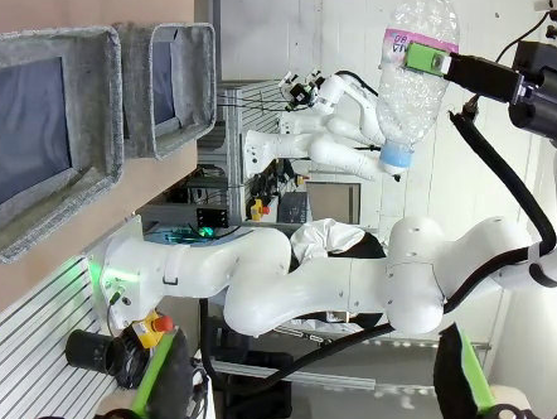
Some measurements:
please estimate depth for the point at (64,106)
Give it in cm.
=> approximately 57.4 cm
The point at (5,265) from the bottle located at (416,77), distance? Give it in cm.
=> approximately 50.5 cm
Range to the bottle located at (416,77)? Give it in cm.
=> approximately 39.3 cm
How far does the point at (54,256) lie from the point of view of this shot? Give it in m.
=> approximately 0.588 m
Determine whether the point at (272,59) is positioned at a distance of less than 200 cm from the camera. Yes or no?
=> no
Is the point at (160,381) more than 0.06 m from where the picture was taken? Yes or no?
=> yes
